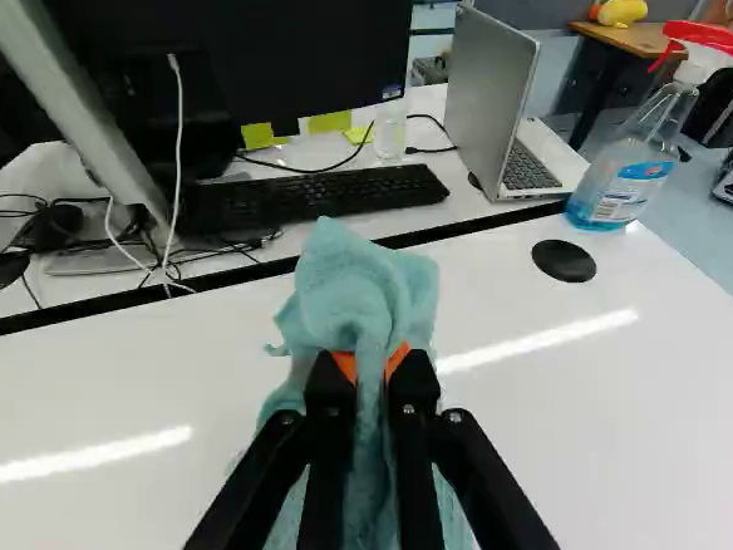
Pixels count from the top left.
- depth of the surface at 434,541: 8 cm
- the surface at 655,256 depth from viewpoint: 46 cm
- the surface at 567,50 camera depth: 191 cm
